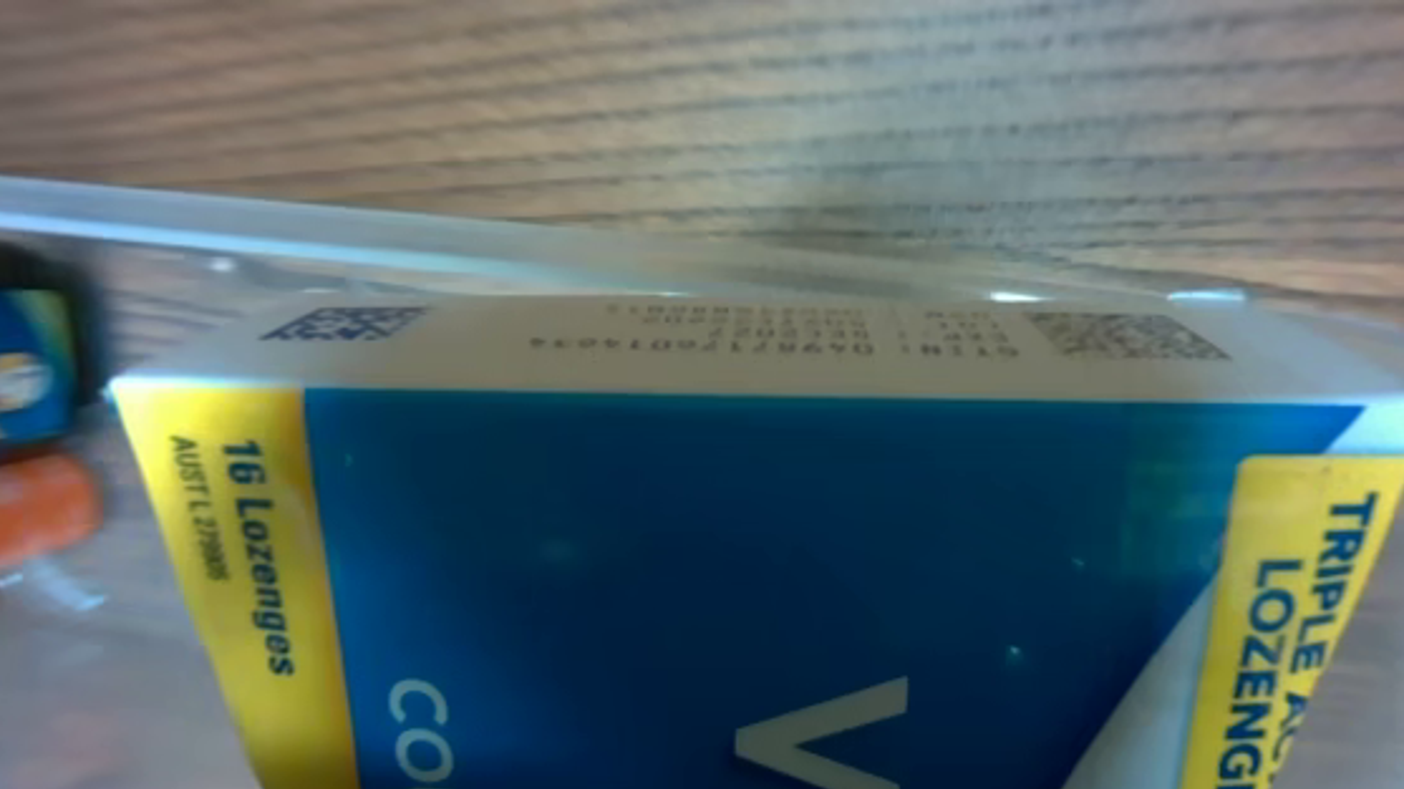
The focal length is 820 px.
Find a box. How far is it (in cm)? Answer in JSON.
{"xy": [729, 603], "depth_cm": 5.5}
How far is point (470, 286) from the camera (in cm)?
20.1
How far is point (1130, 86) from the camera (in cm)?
17.1
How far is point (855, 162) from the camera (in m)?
0.18
